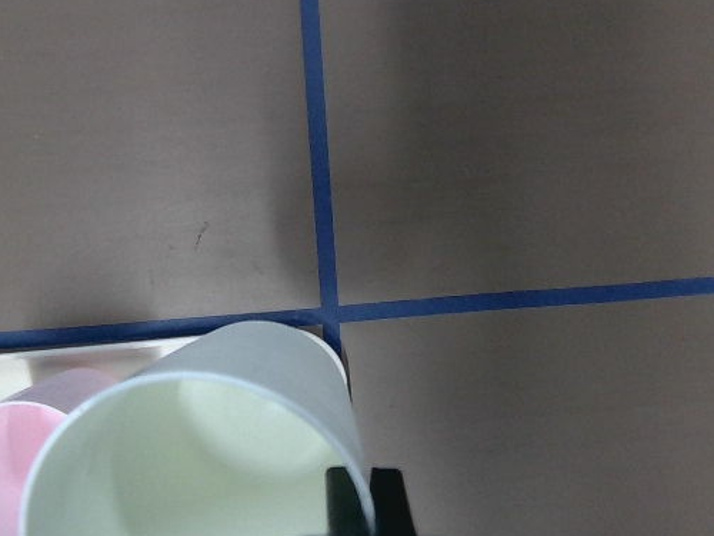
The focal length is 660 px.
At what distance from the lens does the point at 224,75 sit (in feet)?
1.165

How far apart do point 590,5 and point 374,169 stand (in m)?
0.143

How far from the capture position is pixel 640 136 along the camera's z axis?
0.372 meters

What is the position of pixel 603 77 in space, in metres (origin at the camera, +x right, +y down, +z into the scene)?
(0.133, -0.103, 0.366)

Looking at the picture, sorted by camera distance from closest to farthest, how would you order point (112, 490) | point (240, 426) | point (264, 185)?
1. point (112, 490)
2. point (240, 426)
3. point (264, 185)

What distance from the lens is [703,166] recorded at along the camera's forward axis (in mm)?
377

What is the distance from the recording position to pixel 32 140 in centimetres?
35.5

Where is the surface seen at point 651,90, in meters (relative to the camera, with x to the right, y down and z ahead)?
(0.160, -0.096, 0.369)

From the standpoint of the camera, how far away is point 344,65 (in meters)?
0.358

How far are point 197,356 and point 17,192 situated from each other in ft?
0.828

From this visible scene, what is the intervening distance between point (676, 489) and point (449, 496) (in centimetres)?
13.7

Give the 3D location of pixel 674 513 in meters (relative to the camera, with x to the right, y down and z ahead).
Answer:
(0.192, 0.149, 0.410)

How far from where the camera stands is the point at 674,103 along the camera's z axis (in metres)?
0.370

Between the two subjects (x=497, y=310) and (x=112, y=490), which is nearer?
(x=112, y=490)

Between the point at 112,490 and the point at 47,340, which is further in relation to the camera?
the point at 47,340

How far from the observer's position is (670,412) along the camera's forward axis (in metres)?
0.399

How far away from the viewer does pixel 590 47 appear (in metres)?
0.363

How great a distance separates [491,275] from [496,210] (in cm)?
3.6

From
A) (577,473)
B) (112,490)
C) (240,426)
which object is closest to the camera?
(112,490)

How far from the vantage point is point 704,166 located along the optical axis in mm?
377

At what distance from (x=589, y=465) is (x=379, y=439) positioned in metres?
0.126

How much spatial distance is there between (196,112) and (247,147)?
0.110ft

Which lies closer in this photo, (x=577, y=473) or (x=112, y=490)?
(x=112, y=490)
